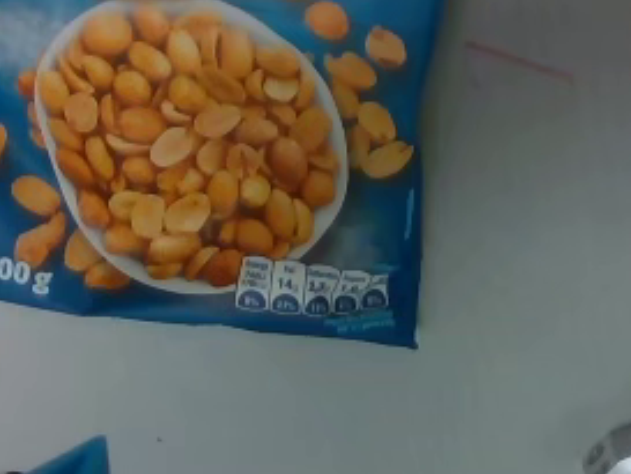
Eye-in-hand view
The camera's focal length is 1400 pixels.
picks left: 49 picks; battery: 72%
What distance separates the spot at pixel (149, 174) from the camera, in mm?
356 millimeters
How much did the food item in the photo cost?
Can't tell from the photo.
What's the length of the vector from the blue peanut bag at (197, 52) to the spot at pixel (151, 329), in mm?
83 millimeters
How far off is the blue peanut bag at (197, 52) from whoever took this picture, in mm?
338 millimeters
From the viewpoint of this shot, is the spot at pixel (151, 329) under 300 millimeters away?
No
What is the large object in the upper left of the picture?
It is a blue bag with a picture of peanuts in a white bowl.
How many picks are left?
49 picks
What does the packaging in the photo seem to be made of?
It seems to be made of thin, flexible plastic.
